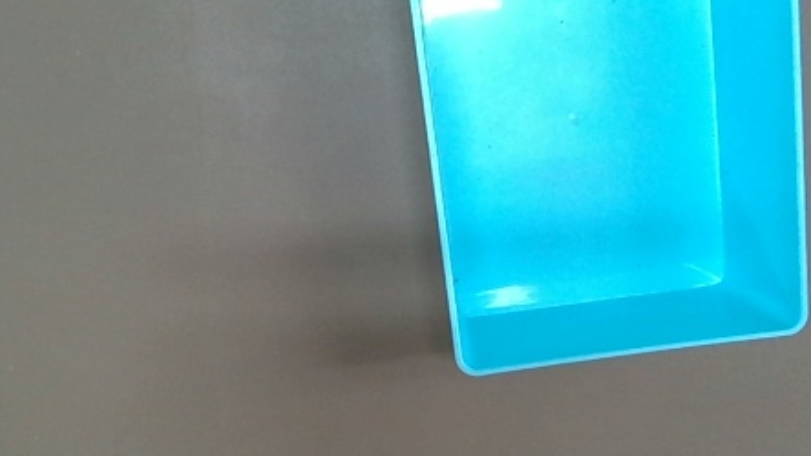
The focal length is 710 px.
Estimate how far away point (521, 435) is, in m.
0.59
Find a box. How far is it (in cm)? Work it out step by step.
Location: (764, 84)
Edges: (429, 129), (800, 81)
Apparent span = sqrt((800 - 429)^2 + (129 - 81)^2) = 374 px
Real span ≈ 25.5 cm
Depth = focal length * real span / apparent span = 710 * 25.5 / 374 = 48.4 cm
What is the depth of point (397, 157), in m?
0.56
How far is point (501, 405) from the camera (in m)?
0.59
